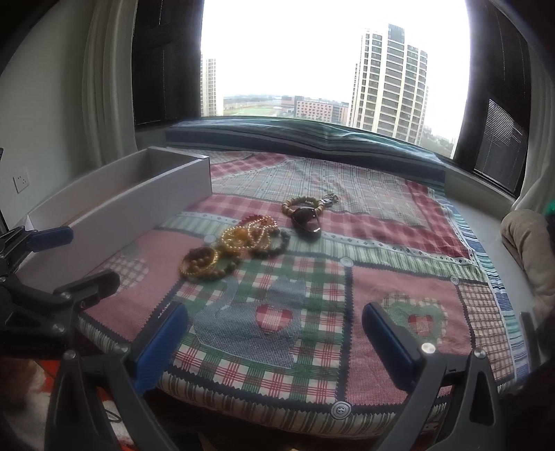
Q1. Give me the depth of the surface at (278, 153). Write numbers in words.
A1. thirty inches

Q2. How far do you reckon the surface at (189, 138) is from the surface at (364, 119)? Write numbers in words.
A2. thirty inches

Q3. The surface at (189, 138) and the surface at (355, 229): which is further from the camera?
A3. the surface at (189, 138)

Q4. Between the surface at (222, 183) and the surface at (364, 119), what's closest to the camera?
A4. the surface at (222, 183)

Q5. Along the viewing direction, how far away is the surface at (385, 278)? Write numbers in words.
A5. thirteen inches

